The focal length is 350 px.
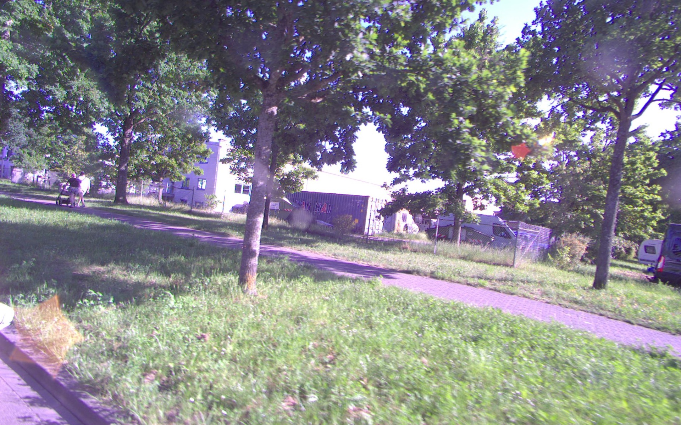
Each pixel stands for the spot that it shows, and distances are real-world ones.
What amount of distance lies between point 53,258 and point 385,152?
1236 cm

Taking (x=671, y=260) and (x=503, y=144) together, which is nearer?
(x=503, y=144)

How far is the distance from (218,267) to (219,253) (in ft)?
5.31

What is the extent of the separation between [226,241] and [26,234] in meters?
4.75

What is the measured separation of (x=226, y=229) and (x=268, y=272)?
27.5 ft

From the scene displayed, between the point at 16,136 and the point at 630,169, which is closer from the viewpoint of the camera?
the point at 630,169

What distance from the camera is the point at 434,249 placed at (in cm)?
1521

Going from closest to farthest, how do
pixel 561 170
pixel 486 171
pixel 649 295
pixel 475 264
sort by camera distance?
1. pixel 486 171
2. pixel 649 295
3. pixel 475 264
4. pixel 561 170

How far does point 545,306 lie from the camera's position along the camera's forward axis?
22.5 feet

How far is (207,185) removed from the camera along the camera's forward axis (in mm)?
36449

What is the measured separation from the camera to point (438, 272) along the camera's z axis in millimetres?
9079

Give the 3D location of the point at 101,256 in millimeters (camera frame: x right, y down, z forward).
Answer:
(-4795, 664, 6966)

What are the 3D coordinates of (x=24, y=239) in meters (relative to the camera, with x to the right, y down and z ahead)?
(-6.90, 0.37, 7.60)

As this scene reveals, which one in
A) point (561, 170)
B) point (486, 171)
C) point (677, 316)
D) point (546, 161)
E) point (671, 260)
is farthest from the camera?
point (561, 170)

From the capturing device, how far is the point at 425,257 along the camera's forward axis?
12628mm

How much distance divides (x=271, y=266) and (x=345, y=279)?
1619mm

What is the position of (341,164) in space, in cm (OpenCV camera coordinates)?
(-2, -114, 725)

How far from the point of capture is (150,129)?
27.4 meters

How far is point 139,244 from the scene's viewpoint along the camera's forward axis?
27.9ft

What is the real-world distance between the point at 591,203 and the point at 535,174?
291 inches

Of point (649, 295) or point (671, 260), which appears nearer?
point (649, 295)

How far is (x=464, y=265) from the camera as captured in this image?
37.9 feet

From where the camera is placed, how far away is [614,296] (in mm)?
8675
